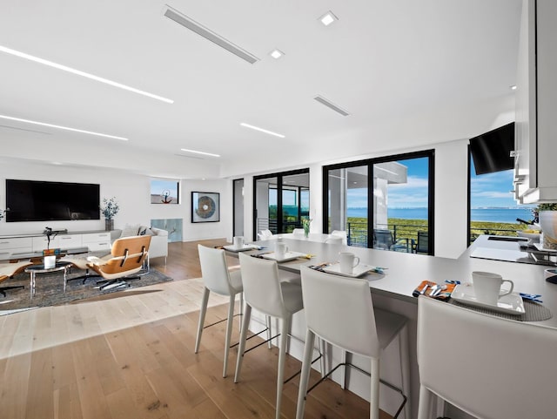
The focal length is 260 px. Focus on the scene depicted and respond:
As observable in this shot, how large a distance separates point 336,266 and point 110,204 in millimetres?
7695

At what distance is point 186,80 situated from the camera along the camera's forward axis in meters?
3.05

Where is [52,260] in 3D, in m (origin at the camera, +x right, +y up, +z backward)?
(-3.21, -0.72, -3.65)

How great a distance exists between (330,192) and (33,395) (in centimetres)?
549

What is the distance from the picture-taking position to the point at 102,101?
3.60 meters

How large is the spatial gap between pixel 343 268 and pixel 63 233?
7289 millimetres

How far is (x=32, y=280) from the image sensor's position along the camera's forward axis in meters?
3.51

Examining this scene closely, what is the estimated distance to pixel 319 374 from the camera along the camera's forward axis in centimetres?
193

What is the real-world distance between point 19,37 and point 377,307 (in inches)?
142

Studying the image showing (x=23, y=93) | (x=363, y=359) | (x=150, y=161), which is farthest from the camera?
(x=150, y=161)

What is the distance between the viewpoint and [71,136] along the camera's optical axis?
535 centimetres

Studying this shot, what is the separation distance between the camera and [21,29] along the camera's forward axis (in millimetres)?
2148

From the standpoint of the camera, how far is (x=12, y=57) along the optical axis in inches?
101

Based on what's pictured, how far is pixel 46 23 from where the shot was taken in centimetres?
209

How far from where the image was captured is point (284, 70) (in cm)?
282

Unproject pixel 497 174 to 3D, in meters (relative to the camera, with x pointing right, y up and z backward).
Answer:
(3.28, 0.52, -3.85)

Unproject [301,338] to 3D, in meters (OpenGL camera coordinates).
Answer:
(0.18, -1.02, -2.03)

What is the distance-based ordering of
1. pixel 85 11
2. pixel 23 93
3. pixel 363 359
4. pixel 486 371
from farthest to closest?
1. pixel 23 93
2. pixel 85 11
3. pixel 363 359
4. pixel 486 371

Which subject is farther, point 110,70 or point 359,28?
point 110,70

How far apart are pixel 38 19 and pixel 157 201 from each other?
6932 millimetres

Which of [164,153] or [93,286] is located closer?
[93,286]

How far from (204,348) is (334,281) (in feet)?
5.78
